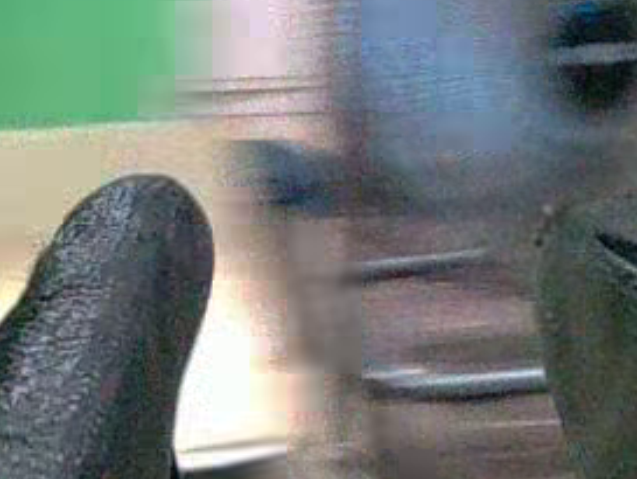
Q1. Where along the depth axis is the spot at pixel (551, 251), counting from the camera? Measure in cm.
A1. 9.7 centimeters.

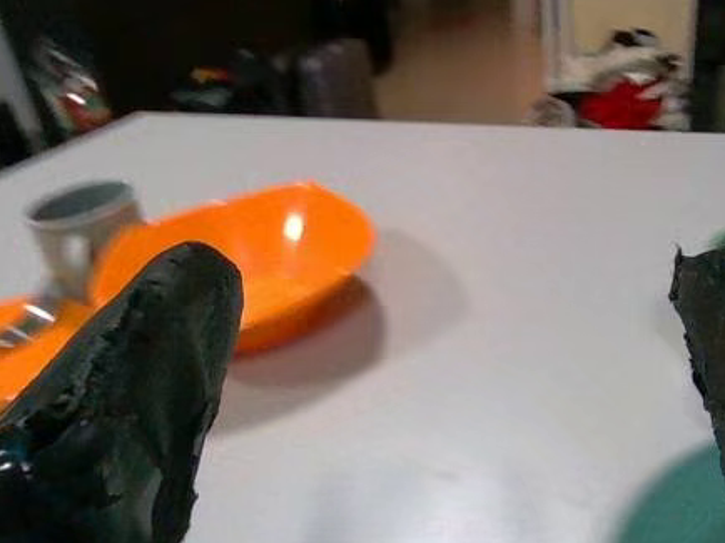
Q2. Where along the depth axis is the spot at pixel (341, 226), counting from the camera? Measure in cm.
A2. 49.6 centimeters.

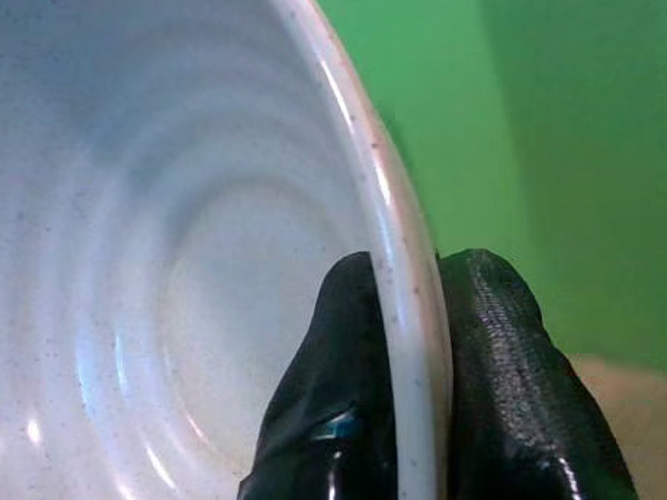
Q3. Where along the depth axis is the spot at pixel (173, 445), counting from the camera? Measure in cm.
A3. 15.0 centimeters.

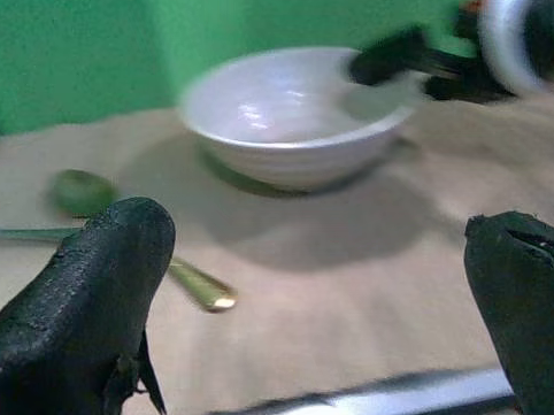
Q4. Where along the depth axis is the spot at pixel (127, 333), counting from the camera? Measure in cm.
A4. 7.6 centimeters.

